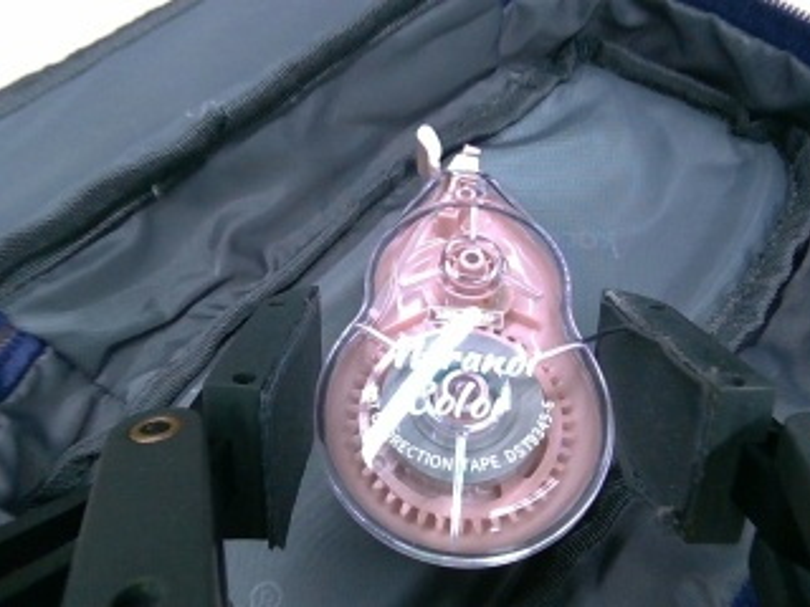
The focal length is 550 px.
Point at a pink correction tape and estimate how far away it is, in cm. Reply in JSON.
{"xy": [467, 431], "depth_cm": 7.4}
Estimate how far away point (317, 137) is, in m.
0.149
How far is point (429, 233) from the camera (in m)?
0.094
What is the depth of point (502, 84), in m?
0.178
